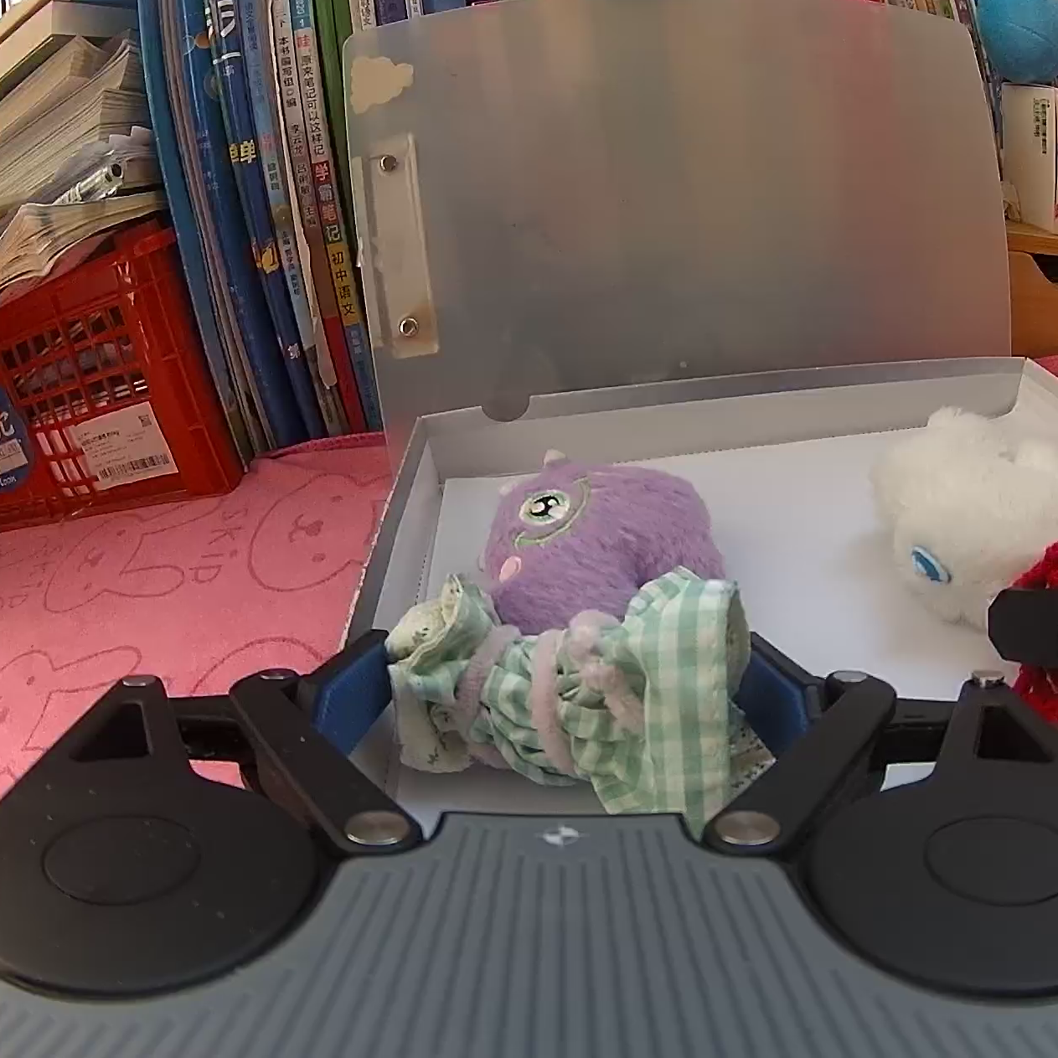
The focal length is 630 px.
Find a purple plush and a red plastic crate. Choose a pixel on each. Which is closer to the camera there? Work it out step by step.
Purple plush: pixel (575, 534), depth ≈ 17.2 cm
Red plastic crate: pixel (101, 341), depth ≈ 24.7 cm
Compare the depths: 17.2 < 24.7
Answer: purple plush
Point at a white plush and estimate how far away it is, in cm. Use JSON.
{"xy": [972, 508], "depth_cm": 15.9}
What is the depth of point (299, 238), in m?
0.25
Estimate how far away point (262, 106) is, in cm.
21.8
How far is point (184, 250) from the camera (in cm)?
23.9
